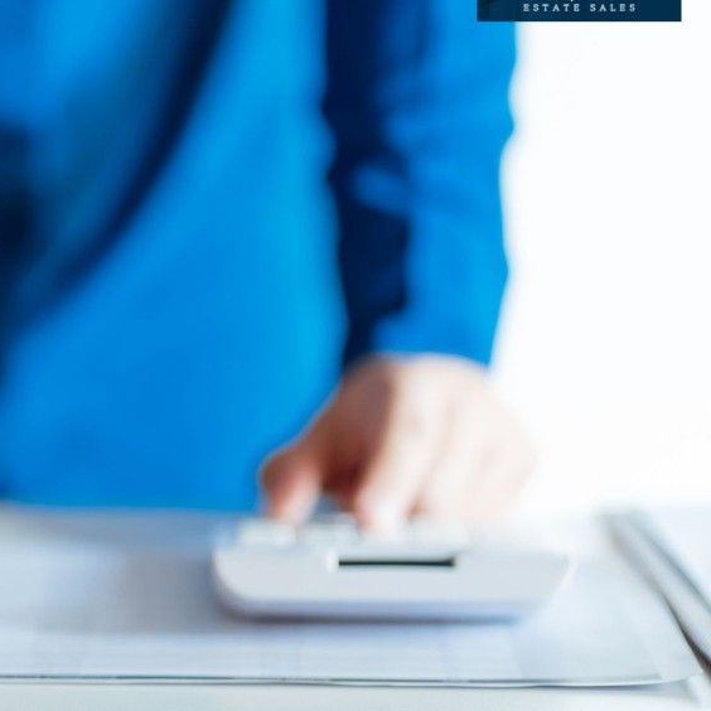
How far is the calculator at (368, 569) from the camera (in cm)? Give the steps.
Edge pixels: (211, 565), (570, 571)
Real size ≈ 14.6 cm
Size in the image = sqrt((570 - 211)^2 + (571 - 565)^2) = 359 px
Focal length ≈ 3490 px
Distance from the camera = focal length * real size / size in the image = 3490 * 14.6 / 359 = 141.9 cm
